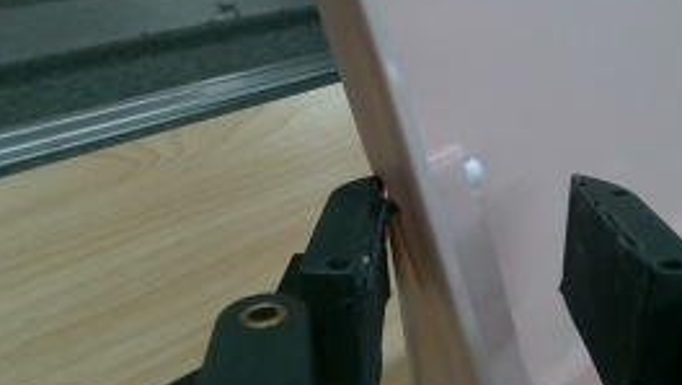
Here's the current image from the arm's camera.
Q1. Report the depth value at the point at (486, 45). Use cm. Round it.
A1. About 14 cm.

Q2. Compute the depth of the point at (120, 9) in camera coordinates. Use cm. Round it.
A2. About 146 cm.

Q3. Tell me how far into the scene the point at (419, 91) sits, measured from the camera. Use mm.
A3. About 128 mm.

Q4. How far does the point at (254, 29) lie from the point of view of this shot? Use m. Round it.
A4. About 1.48 m.

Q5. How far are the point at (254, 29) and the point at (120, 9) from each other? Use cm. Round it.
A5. About 32 cm.

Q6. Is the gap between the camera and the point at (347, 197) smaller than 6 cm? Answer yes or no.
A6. No.

